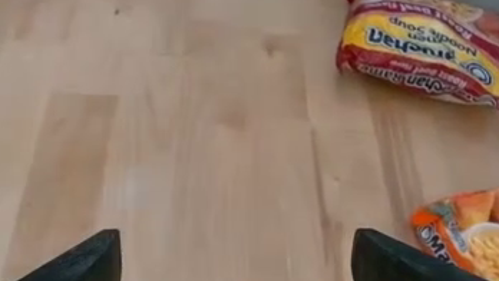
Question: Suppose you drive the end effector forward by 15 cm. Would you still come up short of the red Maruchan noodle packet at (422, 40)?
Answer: yes

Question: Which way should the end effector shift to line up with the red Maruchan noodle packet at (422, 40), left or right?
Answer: Looks like right.

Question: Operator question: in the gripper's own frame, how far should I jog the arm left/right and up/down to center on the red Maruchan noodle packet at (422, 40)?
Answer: Move the gripper 15.1 cm to the right and 3.2 cm up.

